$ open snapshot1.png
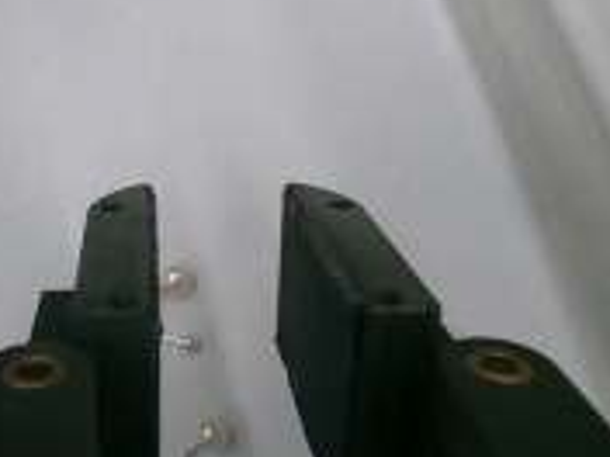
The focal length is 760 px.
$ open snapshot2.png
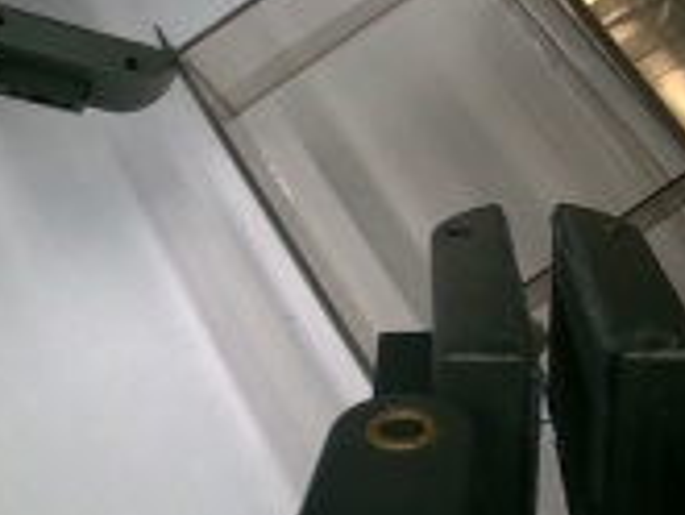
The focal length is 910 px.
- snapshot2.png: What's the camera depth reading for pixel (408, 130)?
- 22.3 cm.
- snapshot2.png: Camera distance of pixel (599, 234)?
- 9.3 cm.
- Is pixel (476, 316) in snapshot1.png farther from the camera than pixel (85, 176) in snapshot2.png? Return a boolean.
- False
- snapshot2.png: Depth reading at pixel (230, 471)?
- 20.5 cm.
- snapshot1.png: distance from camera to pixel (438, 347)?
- 7.7 cm.
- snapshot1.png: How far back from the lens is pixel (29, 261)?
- 14.4 cm.
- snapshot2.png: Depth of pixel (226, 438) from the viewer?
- 20.8 cm.
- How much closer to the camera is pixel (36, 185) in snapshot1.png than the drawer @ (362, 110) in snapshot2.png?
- 8.0 cm.
